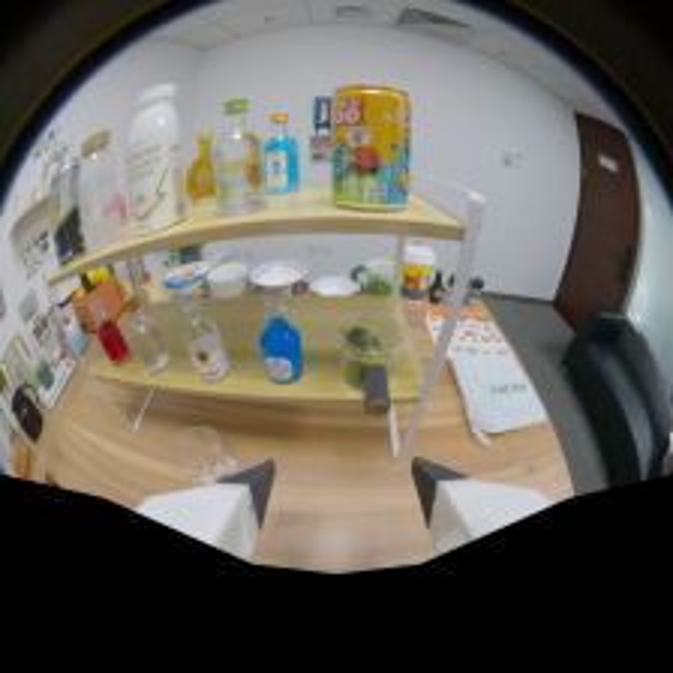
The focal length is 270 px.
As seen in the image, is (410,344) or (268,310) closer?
(268,310)

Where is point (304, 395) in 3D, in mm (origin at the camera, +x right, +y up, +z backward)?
(-32, -57, -257)

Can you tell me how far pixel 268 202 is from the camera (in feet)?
0.657

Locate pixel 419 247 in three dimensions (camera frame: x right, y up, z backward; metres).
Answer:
(0.213, 0.234, -0.628)

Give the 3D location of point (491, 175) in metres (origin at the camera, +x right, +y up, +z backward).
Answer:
(1.232, 1.299, -1.503)

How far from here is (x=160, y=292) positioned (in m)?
0.627

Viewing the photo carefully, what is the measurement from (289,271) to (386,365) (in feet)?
1.655

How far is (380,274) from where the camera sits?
63.1 centimetres

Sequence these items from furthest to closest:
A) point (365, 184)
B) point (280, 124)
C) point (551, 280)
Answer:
point (551, 280) > point (280, 124) > point (365, 184)

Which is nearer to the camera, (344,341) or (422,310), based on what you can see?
(344,341)

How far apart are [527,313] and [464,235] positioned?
2.575 m

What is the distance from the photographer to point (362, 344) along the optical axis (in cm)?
26.3

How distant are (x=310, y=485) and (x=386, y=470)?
11.0cm

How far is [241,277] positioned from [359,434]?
0.469m

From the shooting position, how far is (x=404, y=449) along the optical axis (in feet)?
1.055

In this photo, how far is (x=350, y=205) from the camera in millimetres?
158

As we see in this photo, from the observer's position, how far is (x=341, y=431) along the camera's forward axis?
1.305 ft

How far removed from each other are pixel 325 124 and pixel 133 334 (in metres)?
1.867

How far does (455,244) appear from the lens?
1941 millimetres

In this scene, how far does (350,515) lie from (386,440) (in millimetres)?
133

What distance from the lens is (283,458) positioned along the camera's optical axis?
358 millimetres

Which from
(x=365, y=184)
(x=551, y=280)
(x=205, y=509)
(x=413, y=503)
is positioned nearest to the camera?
(x=205, y=509)

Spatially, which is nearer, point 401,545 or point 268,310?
point 268,310
